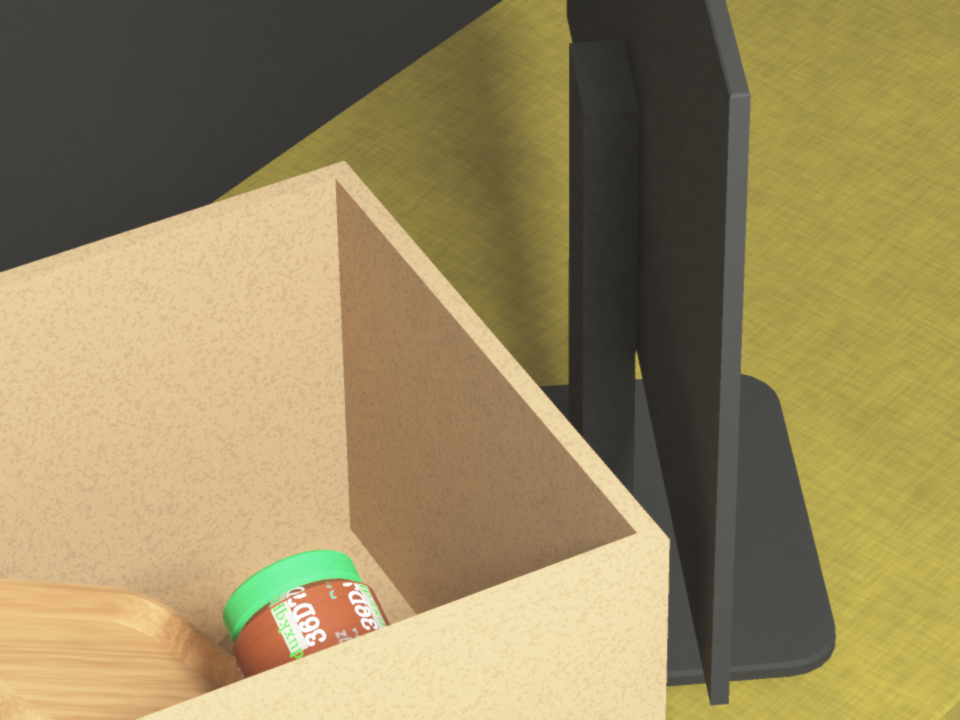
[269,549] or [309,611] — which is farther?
[269,549]

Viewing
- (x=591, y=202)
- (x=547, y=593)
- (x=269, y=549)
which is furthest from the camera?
(x=269, y=549)

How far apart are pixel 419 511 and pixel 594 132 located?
8.44 inches

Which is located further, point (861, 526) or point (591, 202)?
point (861, 526)

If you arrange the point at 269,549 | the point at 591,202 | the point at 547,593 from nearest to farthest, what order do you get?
the point at 547,593 → the point at 591,202 → the point at 269,549

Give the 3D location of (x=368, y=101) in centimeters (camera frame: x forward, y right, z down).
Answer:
(233.9, -6.3, -14.5)

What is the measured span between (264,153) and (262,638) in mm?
1038

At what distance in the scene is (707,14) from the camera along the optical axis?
161.3cm

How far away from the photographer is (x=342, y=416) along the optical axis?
2.009m

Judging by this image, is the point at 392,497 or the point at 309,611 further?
the point at 392,497

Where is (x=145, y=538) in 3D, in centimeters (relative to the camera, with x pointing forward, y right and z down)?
(199.2, -16.0, 8.6)

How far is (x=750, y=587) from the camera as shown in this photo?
2010mm

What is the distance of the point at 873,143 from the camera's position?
230.3cm

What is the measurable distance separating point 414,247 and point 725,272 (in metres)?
0.286

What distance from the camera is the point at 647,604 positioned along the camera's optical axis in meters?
1.740

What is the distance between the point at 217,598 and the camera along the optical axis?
79.47 inches

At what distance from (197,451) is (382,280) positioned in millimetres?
139

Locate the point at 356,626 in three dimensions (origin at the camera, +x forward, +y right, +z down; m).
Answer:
(1.771, -0.053, 0.114)

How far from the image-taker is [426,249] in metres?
2.234

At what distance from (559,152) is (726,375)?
2.162ft

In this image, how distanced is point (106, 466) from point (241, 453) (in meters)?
0.072

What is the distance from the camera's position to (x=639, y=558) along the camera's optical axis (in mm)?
1721

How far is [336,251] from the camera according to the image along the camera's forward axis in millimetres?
1946
